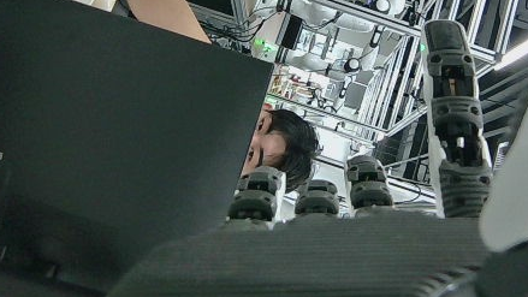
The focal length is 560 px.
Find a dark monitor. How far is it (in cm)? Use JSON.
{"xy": [119, 119], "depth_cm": 58.4}
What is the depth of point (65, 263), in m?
0.578
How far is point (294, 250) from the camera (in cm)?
9.6
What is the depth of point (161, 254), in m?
0.098
